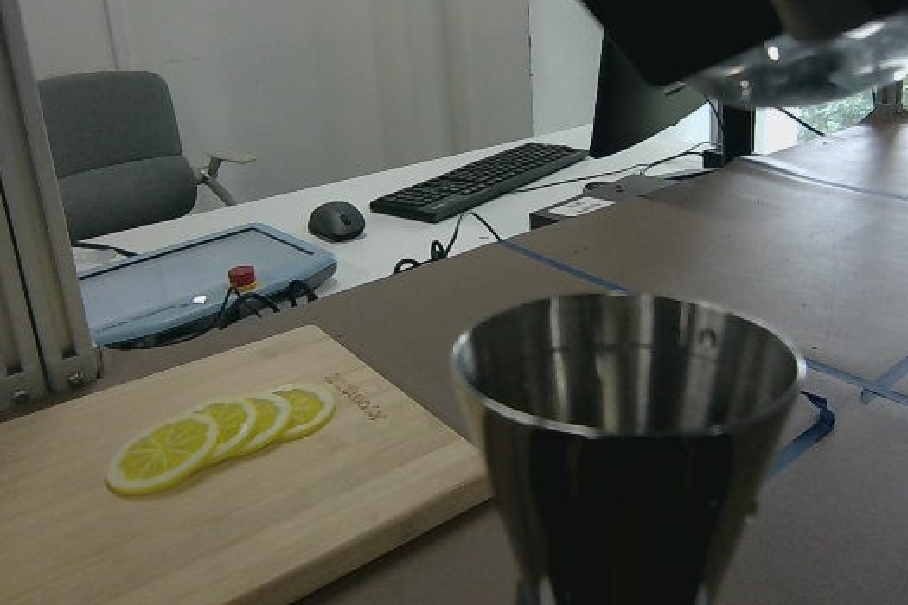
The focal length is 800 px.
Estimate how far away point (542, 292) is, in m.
0.69
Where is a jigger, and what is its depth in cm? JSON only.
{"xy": [625, 415], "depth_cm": 17.8}
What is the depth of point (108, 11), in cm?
224.7
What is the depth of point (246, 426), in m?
0.45
